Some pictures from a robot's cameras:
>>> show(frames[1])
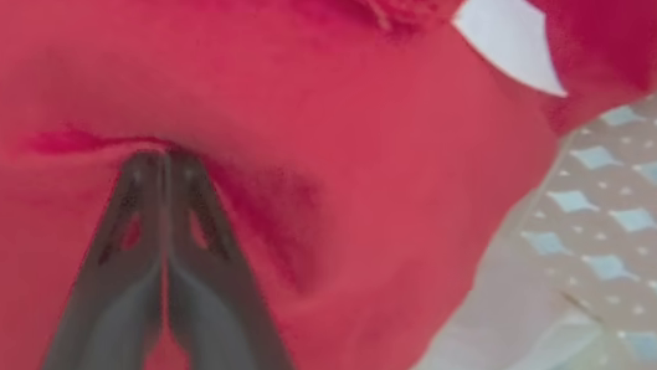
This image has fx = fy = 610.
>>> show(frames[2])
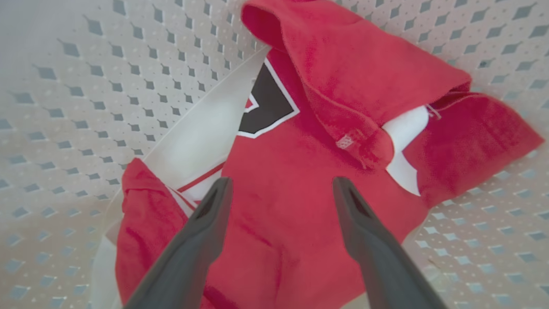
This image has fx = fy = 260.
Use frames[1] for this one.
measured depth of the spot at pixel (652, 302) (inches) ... 5
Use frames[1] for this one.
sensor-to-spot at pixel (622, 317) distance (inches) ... 5
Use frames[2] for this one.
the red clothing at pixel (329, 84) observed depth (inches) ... 5
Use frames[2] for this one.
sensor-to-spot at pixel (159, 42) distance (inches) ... 5
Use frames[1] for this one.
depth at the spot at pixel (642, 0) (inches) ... 5
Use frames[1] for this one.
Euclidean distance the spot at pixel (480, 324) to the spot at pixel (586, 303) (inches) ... 1
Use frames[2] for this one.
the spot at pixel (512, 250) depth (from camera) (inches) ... 5
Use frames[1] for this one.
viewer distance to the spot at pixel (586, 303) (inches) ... 6
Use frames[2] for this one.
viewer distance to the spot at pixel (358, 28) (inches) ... 6
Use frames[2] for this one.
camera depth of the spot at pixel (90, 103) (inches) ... 4
